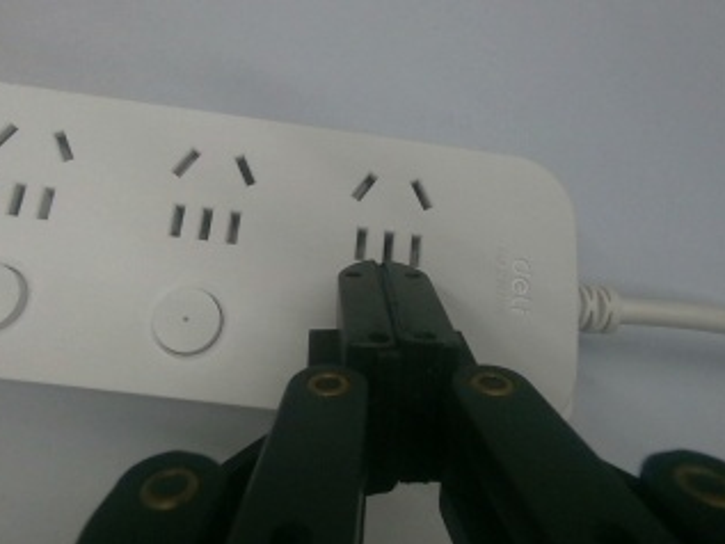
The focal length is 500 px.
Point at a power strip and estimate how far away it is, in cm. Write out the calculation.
Pixel: (94, 243)
Opposite edges: (187, 396), (218, 115)
Apparent size = √((218 − 187)² + (396 − 115)²) = 283 px
Physical size ≈ 6.5 cm
Depth = focal length × physical size / apparent size = 500 × 6.5 / 283 = 11.5 cm
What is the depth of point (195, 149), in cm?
11.5
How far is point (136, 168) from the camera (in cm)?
11.3
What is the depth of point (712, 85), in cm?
17.3
